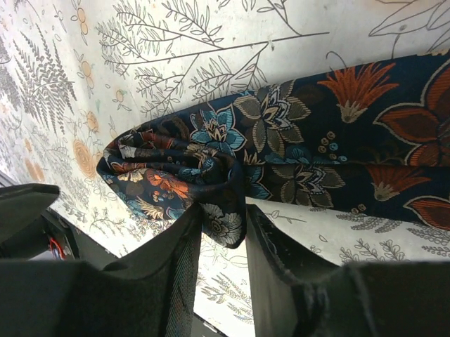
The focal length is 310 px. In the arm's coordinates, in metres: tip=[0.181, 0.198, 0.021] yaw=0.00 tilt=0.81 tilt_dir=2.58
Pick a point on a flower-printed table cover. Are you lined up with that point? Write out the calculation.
Flower-printed table cover: at (76, 68)
Going straight down, the gripper lands at: (245, 195)
Error right in the picture ≈ -0.164 m
Error up in the picture ≈ 0.050 m
Picture right, in the arm's axes = (cos(yaw), sin(yaw)) = (cos(0.00), sin(0.00)) = (1.000, 0.000)
Picture up, in the arm's axes = (-sin(yaw), cos(yaw)) = (0.000, 1.000)
Move = error right · picture right + error up · picture up = -0.164 · (1.000, 0.000) + 0.050 · (0.000, 1.000) = (-0.164, 0.050) m
Target = tip + move = (0.181, 0.198) + (-0.164, 0.050) = (0.017, 0.248) m
Length of the move = √((-0.164)² + 0.050²) = 0.171 m
Lined up (within 0.02 m)? 0.171 ≥ 0.02, so no
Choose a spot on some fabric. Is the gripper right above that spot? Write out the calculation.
Fabric: at (261, 144)
Going straight down, the gripper lands at: (245, 195)
Error right in the picture ≈ 0.017 m
Error up in the picture ≈ 0.038 m
Picture right, in the arm's axes = (cos(yaw), sin(yaw)) = (cos(0.00), sin(0.00)) = (1.000, 0.000)
Picture up, in the arm's axes = (-sin(yaw), cos(yaw)) = (0.000, 1.000)
Move = error right · picture right + error up · picture up = 0.017 · (1.000, 0.000) + 0.038 · (0.000, 1.000) = (0.017, 0.038) m
Target = tip + move = (0.181, 0.198) + (0.017, 0.038) = (0.198, 0.236) m
Length of the move = √(0.017² + 0.038²) = 0.042 m
Lined up (within 0.02 m)? 0.042 ≥ 0.02, so no
